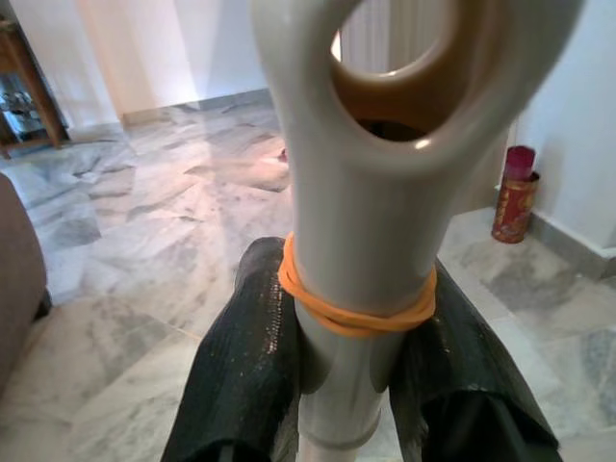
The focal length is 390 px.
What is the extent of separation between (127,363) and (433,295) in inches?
45.85

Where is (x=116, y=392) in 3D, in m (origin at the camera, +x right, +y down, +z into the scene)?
(-0.486, 0.408, 0.987)

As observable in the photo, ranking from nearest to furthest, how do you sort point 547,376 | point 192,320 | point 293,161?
point 293,161 → point 547,376 → point 192,320

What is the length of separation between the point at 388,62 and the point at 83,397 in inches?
46.97

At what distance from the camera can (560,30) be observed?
56 mm

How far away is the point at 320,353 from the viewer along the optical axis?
0.07m

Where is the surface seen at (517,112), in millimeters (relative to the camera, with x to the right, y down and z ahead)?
(35, -20, 66)

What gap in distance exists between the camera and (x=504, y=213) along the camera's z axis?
1.26 meters

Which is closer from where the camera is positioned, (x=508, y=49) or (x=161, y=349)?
(x=508, y=49)

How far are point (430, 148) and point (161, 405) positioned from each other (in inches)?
41.52

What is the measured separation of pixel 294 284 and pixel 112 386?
113.5 cm

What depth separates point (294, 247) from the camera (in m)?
0.06

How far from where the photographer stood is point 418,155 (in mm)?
61

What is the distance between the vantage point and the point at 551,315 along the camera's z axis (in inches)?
41.13

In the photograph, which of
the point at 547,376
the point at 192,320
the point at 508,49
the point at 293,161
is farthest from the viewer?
the point at 192,320

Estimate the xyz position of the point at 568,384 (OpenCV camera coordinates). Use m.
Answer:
(0.590, 0.354, 0.898)

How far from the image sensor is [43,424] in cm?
93.8

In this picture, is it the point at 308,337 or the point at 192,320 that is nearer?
the point at 308,337

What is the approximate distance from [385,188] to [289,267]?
20mm

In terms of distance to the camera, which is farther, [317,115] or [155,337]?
[155,337]

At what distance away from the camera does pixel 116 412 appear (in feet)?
3.10

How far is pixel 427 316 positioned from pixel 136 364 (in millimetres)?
1149

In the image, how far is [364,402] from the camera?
81mm
